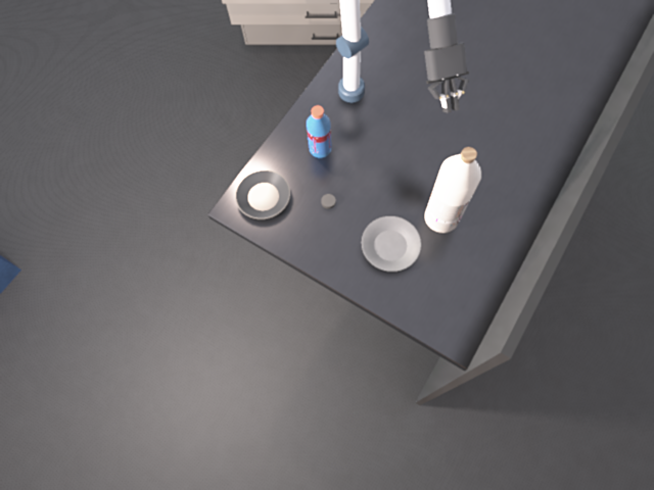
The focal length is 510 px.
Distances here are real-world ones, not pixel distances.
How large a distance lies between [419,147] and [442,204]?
0.287m

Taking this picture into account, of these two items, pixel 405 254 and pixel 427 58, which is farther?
pixel 405 254

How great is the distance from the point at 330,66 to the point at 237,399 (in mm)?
1327

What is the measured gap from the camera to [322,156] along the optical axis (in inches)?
54.96

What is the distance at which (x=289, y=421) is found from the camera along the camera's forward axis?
2010 millimetres

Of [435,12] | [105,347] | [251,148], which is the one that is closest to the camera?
[435,12]

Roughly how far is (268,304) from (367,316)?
0.429 m

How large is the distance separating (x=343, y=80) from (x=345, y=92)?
4.3 cm

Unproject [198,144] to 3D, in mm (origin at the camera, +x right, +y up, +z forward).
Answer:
(-631, 495, 2496)

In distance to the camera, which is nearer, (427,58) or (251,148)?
(427,58)

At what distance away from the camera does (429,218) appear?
1.285 metres

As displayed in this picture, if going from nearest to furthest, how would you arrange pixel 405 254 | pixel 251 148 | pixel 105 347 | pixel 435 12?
pixel 435 12 < pixel 405 254 < pixel 105 347 < pixel 251 148

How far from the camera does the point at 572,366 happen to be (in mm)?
2049

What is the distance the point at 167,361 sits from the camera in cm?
211.1

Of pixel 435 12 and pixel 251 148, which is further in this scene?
pixel 251 148

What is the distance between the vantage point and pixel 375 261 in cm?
126.7

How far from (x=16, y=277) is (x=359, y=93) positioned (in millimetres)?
1795

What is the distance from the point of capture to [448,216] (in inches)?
47.93

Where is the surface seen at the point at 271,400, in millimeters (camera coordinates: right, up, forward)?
(-224, -627, 2041)

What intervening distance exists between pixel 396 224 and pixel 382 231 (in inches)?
1.61

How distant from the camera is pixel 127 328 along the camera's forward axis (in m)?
2.169

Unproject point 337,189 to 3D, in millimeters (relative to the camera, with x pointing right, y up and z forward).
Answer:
(29, 150, 1362)

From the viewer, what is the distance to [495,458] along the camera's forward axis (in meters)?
1.935
